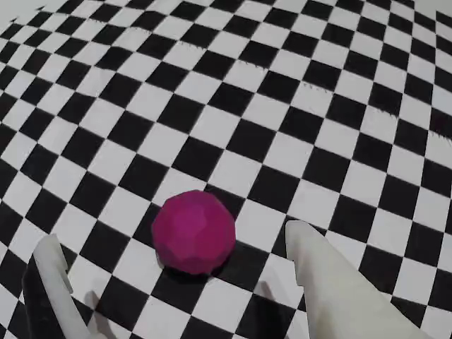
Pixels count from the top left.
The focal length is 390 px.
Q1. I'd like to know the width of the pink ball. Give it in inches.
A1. 1.2 inches.

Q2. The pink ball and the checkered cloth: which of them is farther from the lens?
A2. The checkered cloth.

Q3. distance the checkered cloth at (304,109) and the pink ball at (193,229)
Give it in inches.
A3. 3.8 inches.

